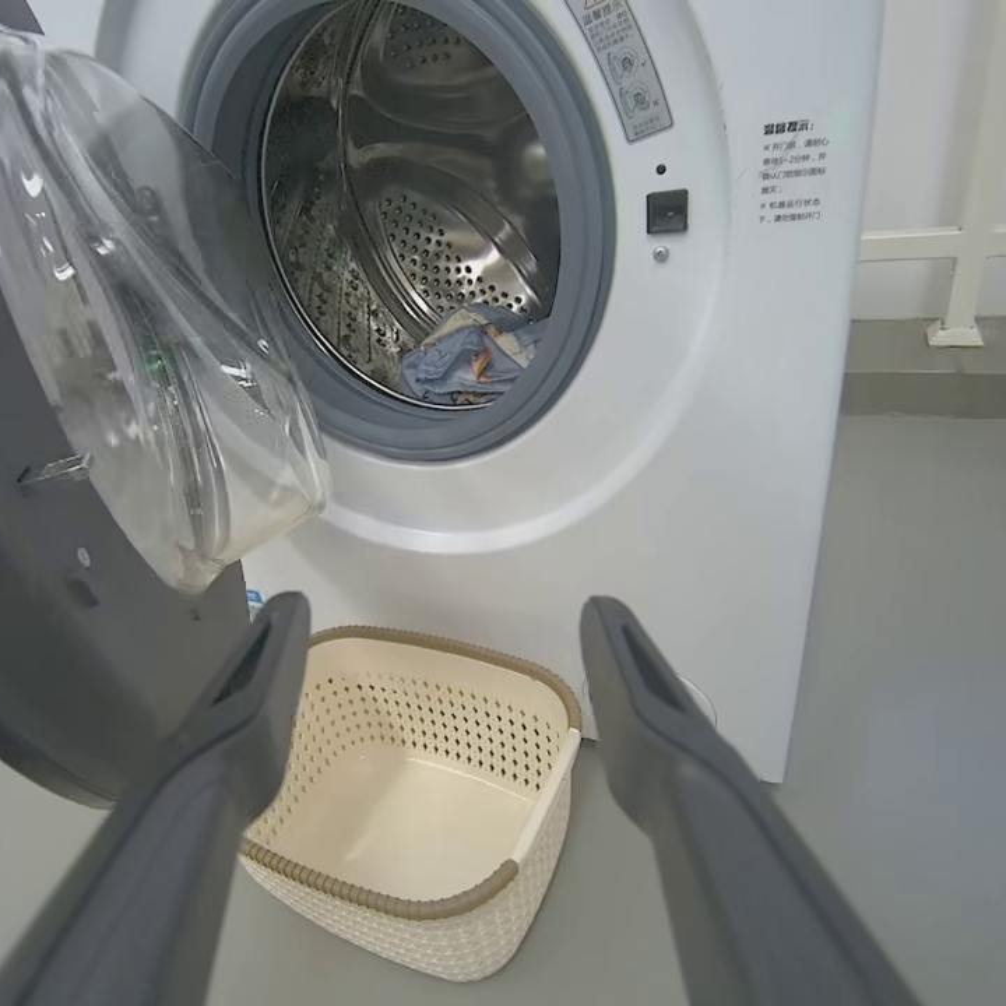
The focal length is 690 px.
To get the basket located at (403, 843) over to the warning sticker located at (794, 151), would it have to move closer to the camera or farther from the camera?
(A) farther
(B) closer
(B)
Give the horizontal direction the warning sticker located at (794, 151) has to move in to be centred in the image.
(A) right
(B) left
(B)
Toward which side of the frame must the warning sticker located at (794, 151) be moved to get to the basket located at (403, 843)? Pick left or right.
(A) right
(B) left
(B)
